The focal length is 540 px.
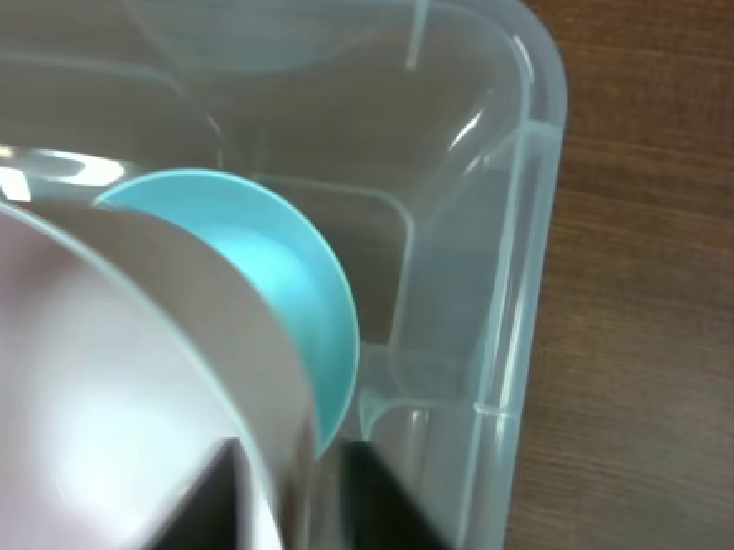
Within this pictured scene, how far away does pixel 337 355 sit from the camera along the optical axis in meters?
0.17

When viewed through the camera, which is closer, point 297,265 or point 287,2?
point 287,2

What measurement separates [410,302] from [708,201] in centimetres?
13.8

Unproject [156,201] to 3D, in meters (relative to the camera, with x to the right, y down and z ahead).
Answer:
(-0.070, -0.025, 0.172)

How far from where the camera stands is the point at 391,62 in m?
0.14

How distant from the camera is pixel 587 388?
24.4 centimetres

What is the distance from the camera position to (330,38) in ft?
0.43

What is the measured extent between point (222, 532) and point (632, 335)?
21.9 centimetres

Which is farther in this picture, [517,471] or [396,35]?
[517,471]

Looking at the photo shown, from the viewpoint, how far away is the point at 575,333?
9.66 inches

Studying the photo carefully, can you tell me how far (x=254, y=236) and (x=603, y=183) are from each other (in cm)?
16.3

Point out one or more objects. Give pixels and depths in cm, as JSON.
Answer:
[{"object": "teal bowl", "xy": [264, 254], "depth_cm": 17.7}]

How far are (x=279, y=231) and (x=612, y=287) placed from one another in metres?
0.15

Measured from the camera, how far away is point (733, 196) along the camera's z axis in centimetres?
25.2

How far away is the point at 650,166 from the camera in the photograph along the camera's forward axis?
0.25m

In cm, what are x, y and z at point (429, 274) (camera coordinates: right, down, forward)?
(2.7, 0.0, 24.6)

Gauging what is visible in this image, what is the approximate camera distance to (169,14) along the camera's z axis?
128 millimetres

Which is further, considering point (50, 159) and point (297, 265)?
point (50, 159)
